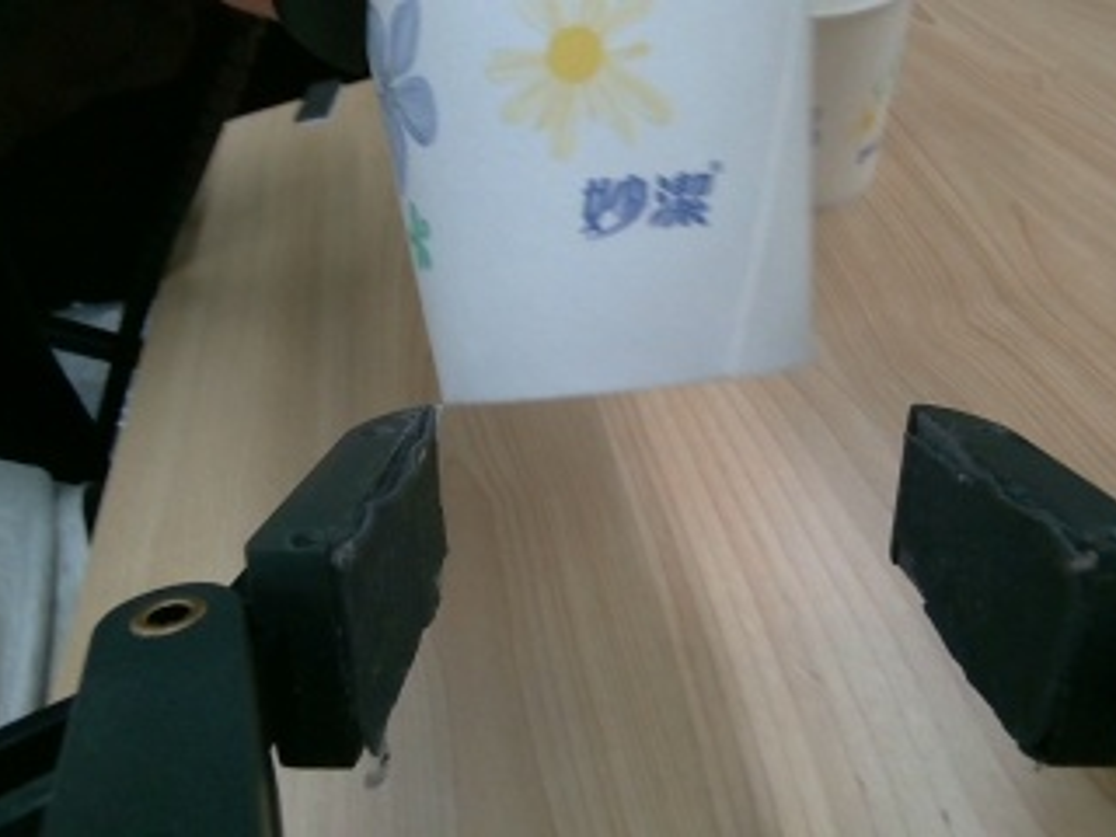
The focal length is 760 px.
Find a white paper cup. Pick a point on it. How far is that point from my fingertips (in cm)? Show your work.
Where the fingertips would meet: at (668, 462), depth ≈ 11.2 cm
White paper cup: at (598, 116), depth ≈ 8.5 cm
Forward = object depth - fingertip depth = 8.5 - 11.2 = -2.7 cm
Right of the fingertips ≈ -1.0 cm
Down from the fingertips ≈ -4.1 cm
Straight-line distance = √(forward² + right² + down²) = √((-2.7)² + (-1.0)² + (-4.1)²) = 5.0 cm
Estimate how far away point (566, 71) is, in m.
0.084
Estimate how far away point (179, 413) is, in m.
0.290
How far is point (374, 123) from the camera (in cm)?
42.2
